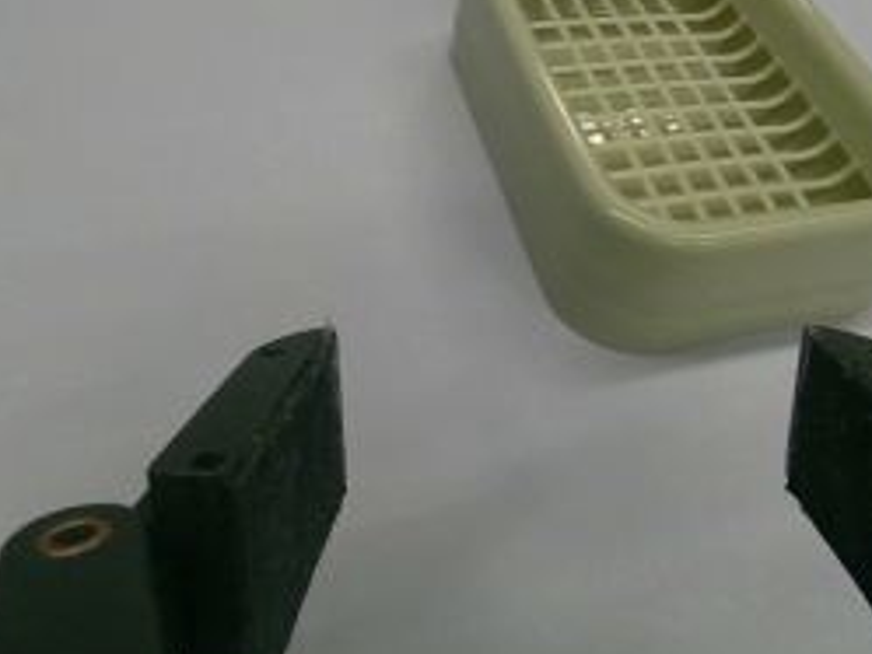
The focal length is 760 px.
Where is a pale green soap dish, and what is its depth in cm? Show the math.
Location: (719, 169)
Opposite edges: (501, 185), (845, 48)
Span in pixels = √((845 - 501)² + (185 - 48)²) = 370 px
True span ≈ 9.0 cm
Depth = focal length × true span / span in pixels = 760 × 9.0 / 370 = 18.5 cm
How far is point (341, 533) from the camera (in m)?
0.133
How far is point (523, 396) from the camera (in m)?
0.153
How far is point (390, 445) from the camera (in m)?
0.144
